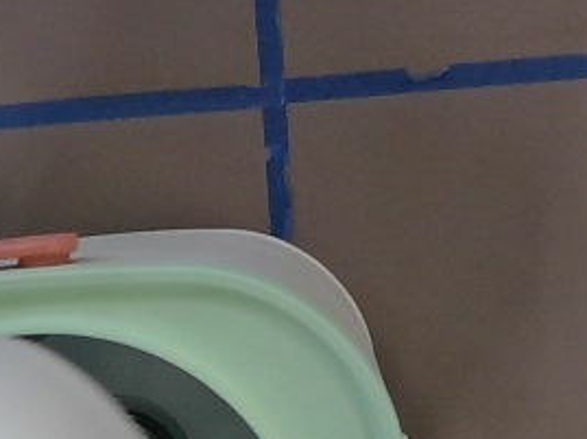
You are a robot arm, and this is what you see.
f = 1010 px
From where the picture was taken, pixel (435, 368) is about 418mm away.
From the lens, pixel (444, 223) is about 412mm away.
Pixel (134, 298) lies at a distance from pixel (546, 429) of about 226mm.
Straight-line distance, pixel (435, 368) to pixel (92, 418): 231mm.
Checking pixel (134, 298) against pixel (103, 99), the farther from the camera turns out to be pixel (103, 99).
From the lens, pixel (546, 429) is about 419mm away.
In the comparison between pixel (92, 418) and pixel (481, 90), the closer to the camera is pixel (92, 418).
